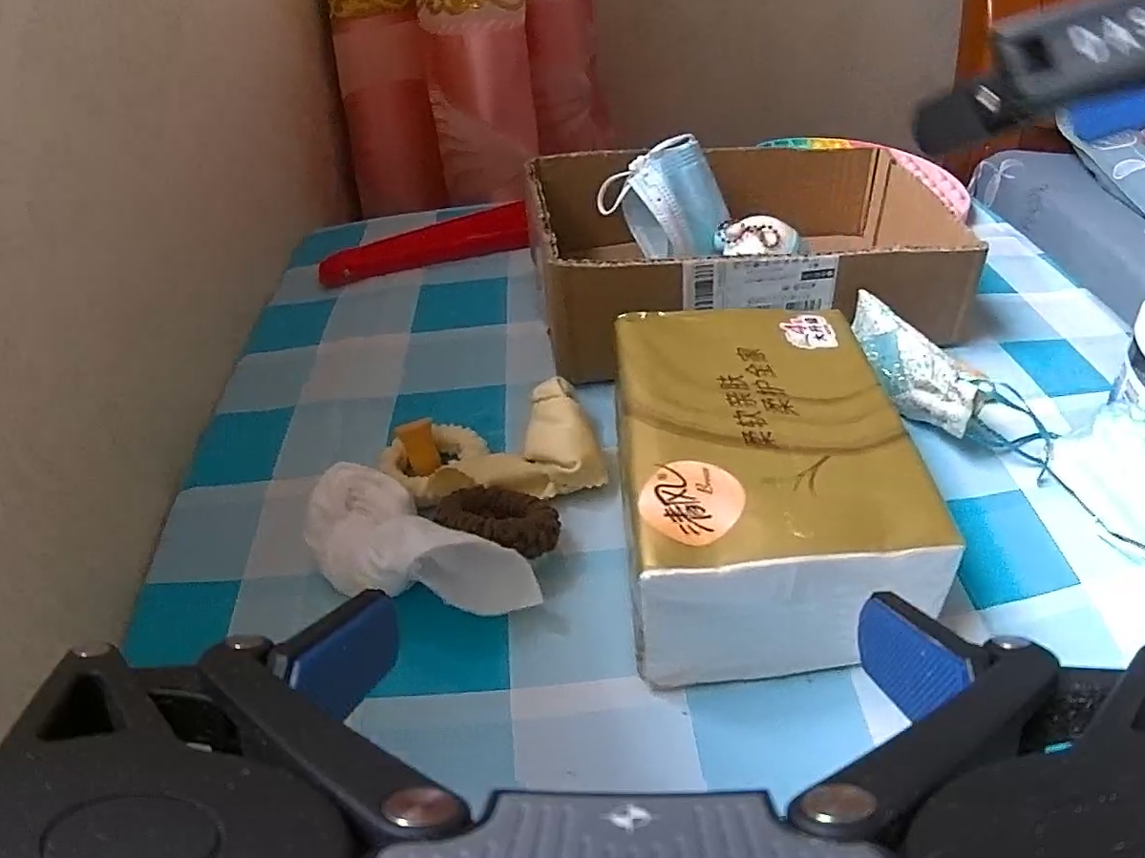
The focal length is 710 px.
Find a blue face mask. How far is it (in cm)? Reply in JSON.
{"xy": [671, 203], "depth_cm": 36.8}
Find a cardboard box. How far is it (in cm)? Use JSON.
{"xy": [591, 281], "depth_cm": 30.4}
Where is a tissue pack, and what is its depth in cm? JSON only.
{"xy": [777, 488], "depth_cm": 20.4}
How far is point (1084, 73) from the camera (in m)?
0.13
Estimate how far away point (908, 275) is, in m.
0.33
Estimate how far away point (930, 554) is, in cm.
18.9
